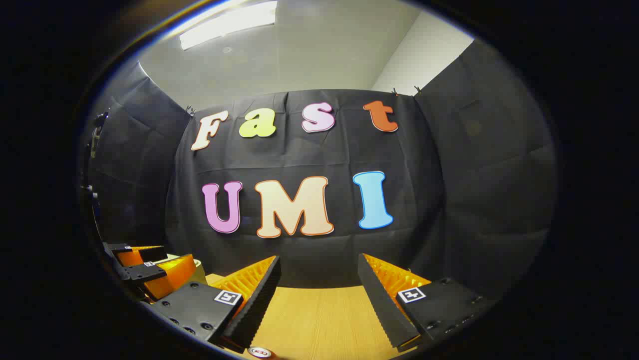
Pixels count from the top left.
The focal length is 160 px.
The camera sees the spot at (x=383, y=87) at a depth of 159 centimeters.
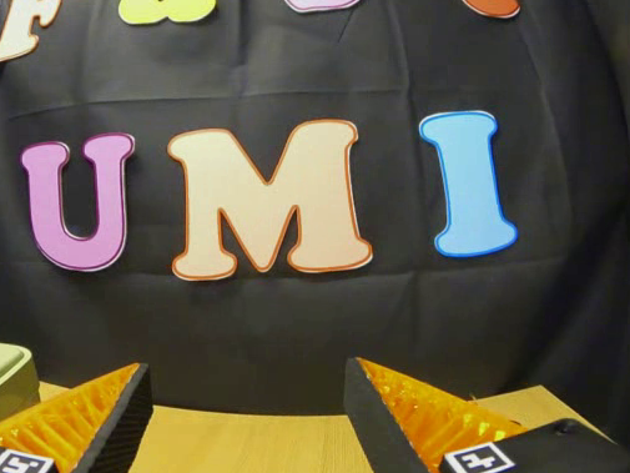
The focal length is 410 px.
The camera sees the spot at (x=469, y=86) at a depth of 71 centimeters.
